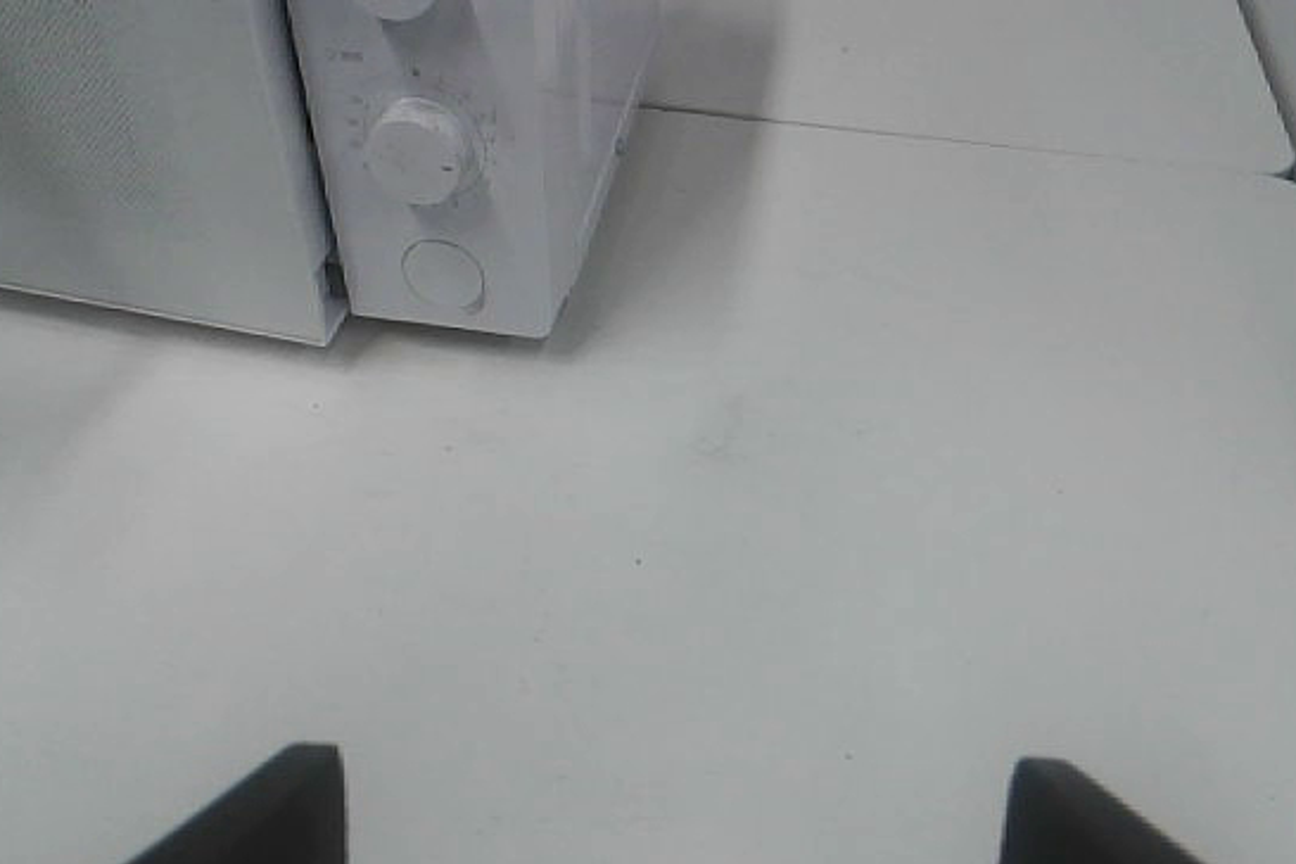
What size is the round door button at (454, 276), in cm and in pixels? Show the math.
Real size ≈ 3.5 cm
Edges: (404, 276), (483, 276)
Apparent size = 483 - 404 = 79 px
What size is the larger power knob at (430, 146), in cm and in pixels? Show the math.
Real size ≈ 4.1 cm
Edges: (386, 191), (460, 117)
Apparent size = sqrt((460 - 386)^2 + (191 - 117)^2) = 105 px
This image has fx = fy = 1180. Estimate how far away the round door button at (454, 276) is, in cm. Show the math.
Depth = focal length * real size / apparent size = 1180 * 3.5 / 79 = 52.3 cm
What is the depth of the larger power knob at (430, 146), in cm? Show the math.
Depth = focal length * real size / apparent size = 1180 * 4.1 / 105 = 46.1 cm
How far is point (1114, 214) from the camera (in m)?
0.63
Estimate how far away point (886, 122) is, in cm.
69.1
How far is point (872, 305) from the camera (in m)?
0.58
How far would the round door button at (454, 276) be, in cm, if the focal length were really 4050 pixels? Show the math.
Depth = focal length * real size / apparent size = 4050 * 3.5 / 79 = 179.4 cm
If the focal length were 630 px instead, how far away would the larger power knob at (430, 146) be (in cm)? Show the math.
Depth = focal length * real size / apparent size = 630 * 4.1 / 105 = 24.6 cm
